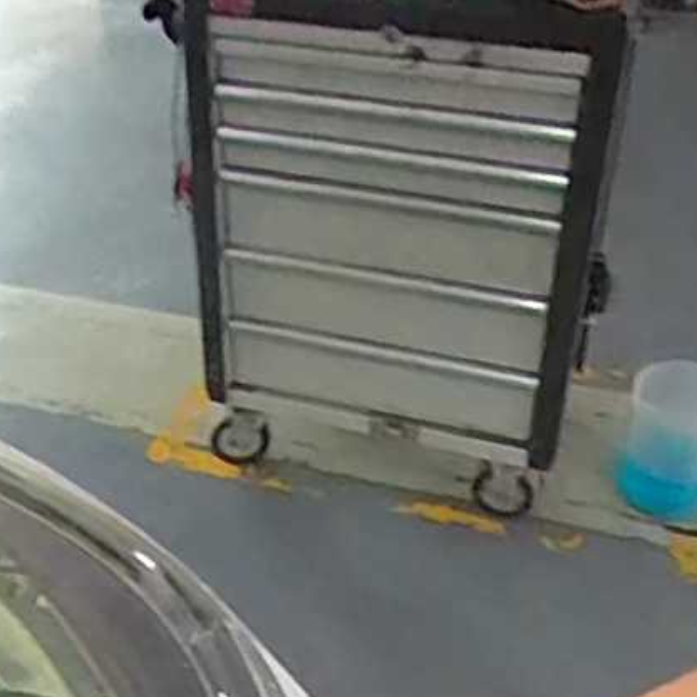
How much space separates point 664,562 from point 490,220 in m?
0.76

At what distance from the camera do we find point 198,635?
0.58 m

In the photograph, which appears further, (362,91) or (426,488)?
(426,488)

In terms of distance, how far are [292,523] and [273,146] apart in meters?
0.74

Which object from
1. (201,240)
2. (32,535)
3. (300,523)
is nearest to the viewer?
(32,535)

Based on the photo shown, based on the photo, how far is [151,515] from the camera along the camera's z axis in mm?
2074

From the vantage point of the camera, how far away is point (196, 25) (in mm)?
1489

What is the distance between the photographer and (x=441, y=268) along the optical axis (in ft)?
5.60

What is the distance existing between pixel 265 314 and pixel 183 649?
4.268 ft

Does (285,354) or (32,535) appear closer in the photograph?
(32,535)

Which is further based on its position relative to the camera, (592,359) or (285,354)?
(592,359)

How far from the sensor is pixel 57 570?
577 millimetres

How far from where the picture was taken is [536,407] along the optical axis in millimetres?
1868

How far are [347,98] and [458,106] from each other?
0.540 ft

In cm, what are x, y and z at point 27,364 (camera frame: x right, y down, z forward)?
(-67.1, 3.3, 216.7)

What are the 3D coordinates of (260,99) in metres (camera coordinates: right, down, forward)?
(-0.134, -0.379, 1.594)

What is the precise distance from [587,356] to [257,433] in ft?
2.20

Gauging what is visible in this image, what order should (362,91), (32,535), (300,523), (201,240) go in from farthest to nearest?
(300,523) > (201,240) > (362,91) > (32,535)

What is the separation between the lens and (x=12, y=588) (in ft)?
1.83

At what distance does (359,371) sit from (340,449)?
0.653 feet

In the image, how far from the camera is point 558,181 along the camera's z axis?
158.3cm

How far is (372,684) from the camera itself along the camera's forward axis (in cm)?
166.2

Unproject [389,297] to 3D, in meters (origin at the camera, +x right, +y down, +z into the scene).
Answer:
(0.070, -0.088, 1.793)
